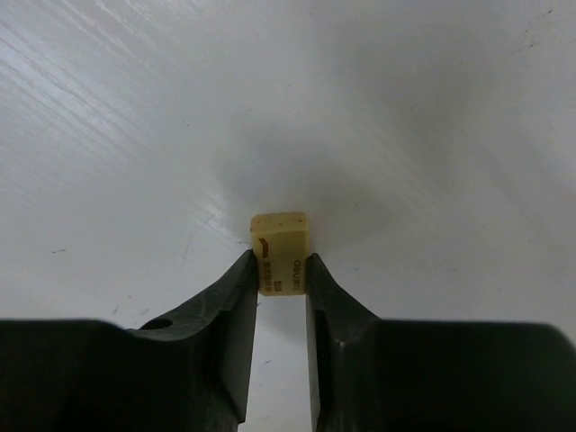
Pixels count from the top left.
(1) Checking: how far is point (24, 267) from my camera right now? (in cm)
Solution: 15.3 cm
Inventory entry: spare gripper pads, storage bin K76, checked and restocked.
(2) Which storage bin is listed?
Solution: The listed storage bin is K76.
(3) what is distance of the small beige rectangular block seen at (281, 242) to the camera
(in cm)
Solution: 13.7 cm
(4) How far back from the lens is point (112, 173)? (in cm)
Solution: 13.0 cm
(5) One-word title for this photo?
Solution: Grasp
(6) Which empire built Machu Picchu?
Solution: Machu Picchu was built by the Inca Empire.
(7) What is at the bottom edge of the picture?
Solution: Two black gripper fingers
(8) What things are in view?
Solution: Small tan block, black gripper fingers, pale surface
